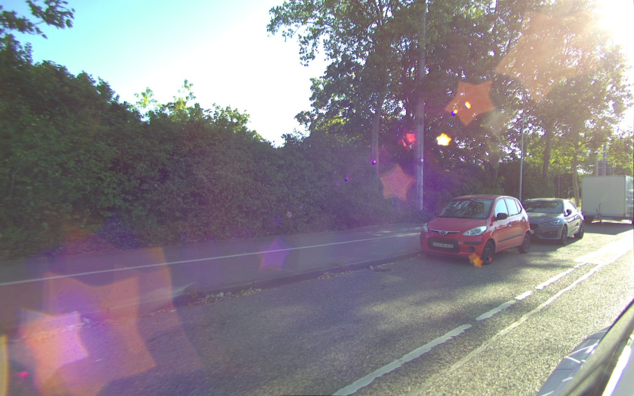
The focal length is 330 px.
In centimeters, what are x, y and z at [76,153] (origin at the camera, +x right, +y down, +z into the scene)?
(-521, -87, 724)

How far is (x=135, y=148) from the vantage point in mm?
7734

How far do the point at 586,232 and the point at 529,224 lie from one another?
709cm

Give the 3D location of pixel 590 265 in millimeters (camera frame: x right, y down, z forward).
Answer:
(5997, 1476, 7089)

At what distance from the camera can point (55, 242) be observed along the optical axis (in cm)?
655

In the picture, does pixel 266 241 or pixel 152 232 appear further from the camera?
pixel 266 241

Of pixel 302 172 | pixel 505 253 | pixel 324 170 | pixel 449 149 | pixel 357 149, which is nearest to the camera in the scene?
pixel 505 253

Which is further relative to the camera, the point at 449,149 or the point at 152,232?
the point at 449,149

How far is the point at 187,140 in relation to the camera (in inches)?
390

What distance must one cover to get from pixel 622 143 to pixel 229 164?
146 ft

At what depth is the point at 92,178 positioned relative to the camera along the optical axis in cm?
721

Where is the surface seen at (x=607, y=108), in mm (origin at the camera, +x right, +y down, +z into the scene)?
(30267, -8516, 33698)

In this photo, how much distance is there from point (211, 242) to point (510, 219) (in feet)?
24.3

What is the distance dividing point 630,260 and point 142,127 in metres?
12.4

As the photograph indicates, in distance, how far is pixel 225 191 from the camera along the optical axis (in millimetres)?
8766

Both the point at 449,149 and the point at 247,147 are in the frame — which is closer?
the point at 247,147

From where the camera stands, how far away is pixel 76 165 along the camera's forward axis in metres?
6.85

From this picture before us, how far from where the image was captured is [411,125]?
1773 cm

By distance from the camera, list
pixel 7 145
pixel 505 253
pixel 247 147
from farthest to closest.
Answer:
pixel 247 147, pixel 505 253, pixel 7 145

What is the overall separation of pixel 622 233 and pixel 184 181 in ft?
54.0

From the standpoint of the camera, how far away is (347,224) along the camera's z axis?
11905 mm

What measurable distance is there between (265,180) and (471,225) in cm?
575

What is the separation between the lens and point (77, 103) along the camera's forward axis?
27.3ft
